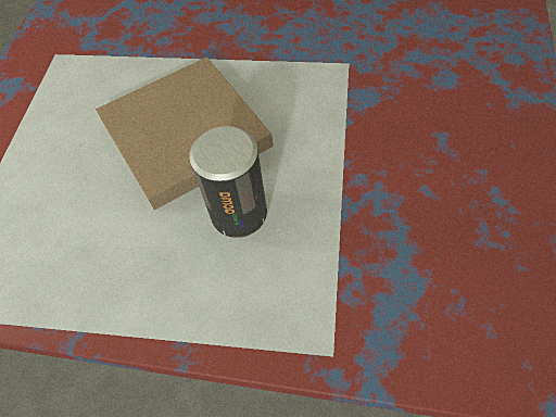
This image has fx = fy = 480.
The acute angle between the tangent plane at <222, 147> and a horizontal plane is 0°.
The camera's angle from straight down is 32°.
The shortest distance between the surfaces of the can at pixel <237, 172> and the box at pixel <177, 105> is 3 cm.
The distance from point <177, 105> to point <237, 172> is 23 cm.
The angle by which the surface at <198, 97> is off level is 0°.
